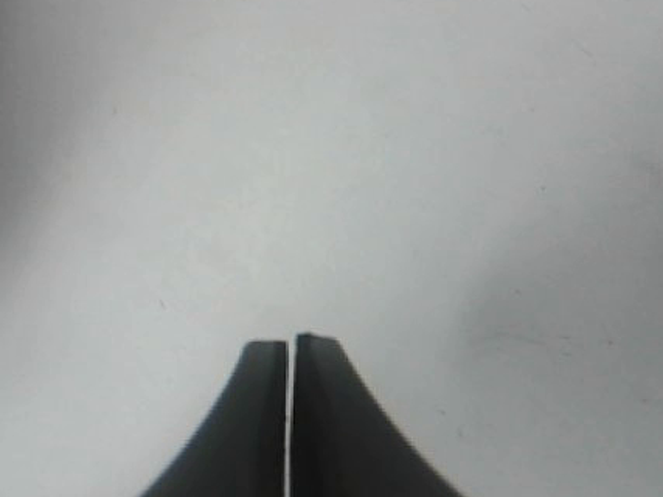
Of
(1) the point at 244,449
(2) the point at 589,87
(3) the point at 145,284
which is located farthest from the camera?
(3) the point at 145,284

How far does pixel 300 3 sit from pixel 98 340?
12.8cm

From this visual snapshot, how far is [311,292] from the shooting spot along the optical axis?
24.3 cm

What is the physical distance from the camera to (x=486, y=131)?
23.1 cm

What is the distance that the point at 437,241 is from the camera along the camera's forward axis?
0.235m

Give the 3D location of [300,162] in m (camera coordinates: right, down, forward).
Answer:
(-0.010, -0.027, 0.241)

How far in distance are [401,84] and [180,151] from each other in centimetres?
7.4

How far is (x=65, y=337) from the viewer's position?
0.259m

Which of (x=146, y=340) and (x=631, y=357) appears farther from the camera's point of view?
(x=146, y=340)

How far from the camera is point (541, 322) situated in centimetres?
23.1

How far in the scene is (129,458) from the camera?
0.843 feet

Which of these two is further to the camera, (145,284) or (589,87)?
(145,284)

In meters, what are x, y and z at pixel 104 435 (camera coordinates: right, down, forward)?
(-0.075, 0.062, 0.258)

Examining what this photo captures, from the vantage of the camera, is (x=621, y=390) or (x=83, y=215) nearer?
(x=621, y=390)

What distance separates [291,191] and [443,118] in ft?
0.169

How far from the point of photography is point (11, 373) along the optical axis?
0.263 metres

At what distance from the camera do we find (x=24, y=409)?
10.36 inches

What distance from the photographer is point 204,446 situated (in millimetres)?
86

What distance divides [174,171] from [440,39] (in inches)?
3.68

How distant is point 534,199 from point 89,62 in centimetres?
15.0

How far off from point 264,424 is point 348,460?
0.48 inches

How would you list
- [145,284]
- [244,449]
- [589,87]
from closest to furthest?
[244,449] → [589,87] → [145,284]

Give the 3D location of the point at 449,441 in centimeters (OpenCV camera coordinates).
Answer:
(3.5, 5.7, 23.8)
